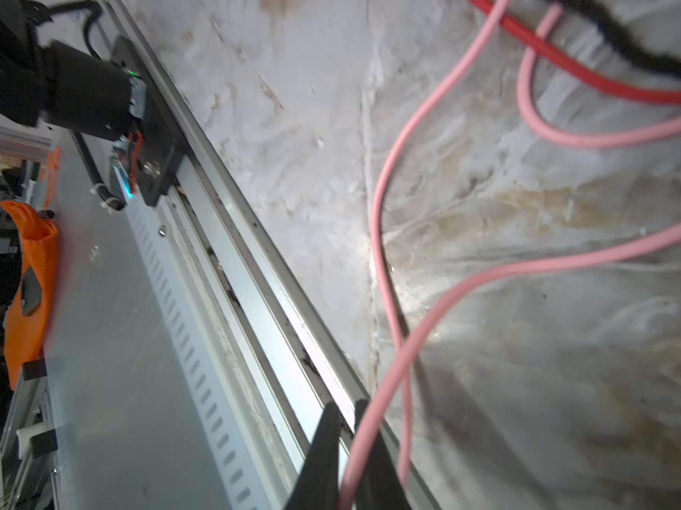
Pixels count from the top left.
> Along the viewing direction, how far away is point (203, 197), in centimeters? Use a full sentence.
From the look of it, point (203, 197) is 22.4 cm from the camera.
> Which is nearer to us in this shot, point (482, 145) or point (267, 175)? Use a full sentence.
Between point (482, 145) and point (267, 175), the lens is nearest to point (482, 145).
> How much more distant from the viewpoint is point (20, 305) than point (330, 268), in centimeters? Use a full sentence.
The distance from the camera to point (20, 305) exceeds that to point (330, 268) by 41.6 cm.
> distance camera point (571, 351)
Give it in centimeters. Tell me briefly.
Point (571, 351) has a depth from the camera of 9.3 cm.
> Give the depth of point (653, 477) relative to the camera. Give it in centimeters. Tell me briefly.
The camera is separated from point (653, 477) by 8.1 cm.
